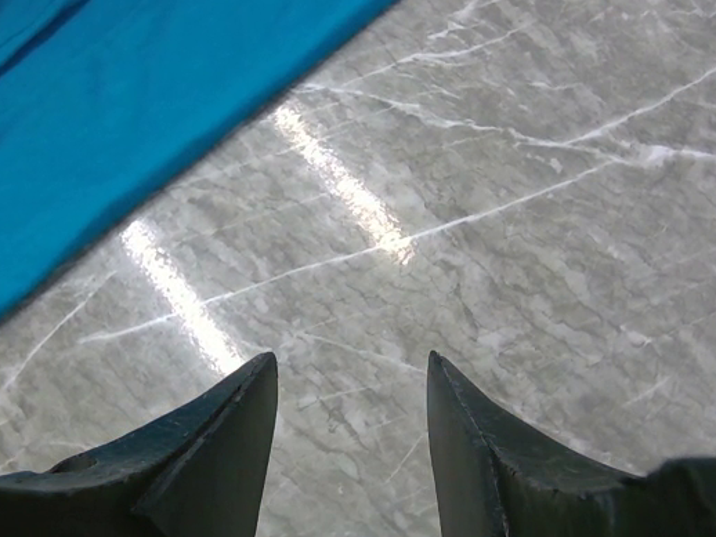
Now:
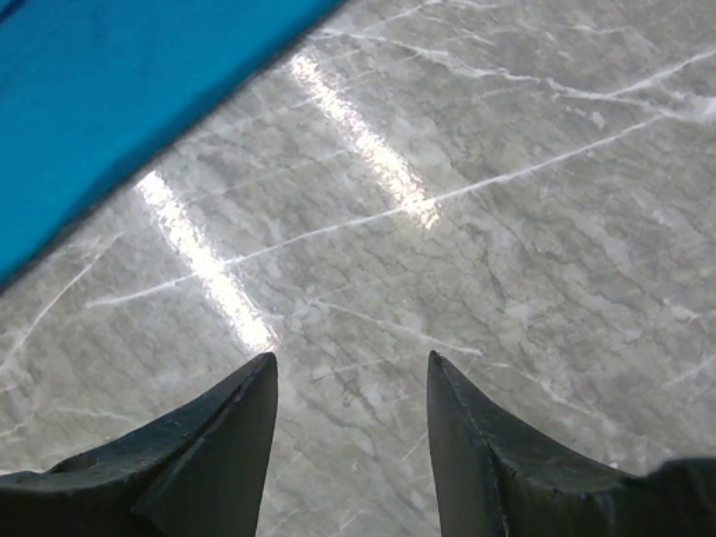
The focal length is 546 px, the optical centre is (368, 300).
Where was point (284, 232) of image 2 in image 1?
[270, 269]
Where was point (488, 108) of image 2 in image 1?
[457, 155]
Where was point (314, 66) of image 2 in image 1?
[297, 117]
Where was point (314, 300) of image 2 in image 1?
[299, 332]
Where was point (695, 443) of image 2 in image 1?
[655, 458]
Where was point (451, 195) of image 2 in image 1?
[425, 233]
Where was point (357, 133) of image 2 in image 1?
[338, 177]
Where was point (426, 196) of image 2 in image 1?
[402, 235]
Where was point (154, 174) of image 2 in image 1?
[146, 216]
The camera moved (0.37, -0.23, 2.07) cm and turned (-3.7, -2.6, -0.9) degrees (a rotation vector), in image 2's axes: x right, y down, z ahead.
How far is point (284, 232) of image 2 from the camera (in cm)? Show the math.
Match in image 1: (270, 269)
Lens distortion: small
Without the rotation = (270, 269) rotated by (3.7, 2.6, 0.9) degrees = (296, 232)
Parallax in x = 296 - 284 = 12 px
Pixels from centre = 296 - 368 = -72 px
Depth = (focal length × move right - pixels from centre × move ahead) / parallax = (546 × 0.37 - (-72) × 2.07) / 12 = (202.02 - (-149.04)) / 12 = 351.06 / 12 = 29.3 cm
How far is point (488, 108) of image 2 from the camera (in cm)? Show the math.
Match in image 1: (457, 155)
Lens distortion: small
Without the rotation = (457, 155) rotated by (3.7, 2.6, 0.9) degrees = (487, 117)
Parallax in y = 117 - 108 = 9 px, too small to triangulate
Estimated depth ≈ 28.6 cm
